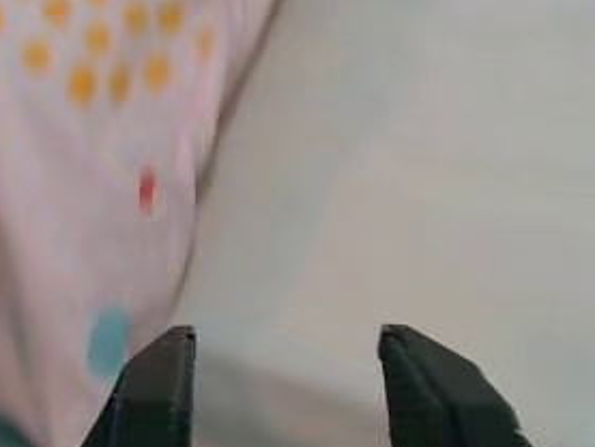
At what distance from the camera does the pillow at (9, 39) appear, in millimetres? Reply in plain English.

Relative to the camera, the pillow at (9, 39) sits at a depth of 353mm.

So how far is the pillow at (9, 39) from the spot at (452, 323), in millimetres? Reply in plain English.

The real-world distance between the pillow at (9, 39) and the spot at (452, 323) is approximately 218mm.

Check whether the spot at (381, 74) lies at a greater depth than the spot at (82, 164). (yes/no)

Yes.

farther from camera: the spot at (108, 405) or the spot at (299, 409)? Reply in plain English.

Between the spot at (108, 405) and the spot at (299, 409), the one lying at greater depth is the spot at (299, 409).

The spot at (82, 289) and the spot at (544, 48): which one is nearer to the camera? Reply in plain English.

For the spot at (82, 289) versus the spot at (544, 48), closer to the camera is the spot at (82, 289).

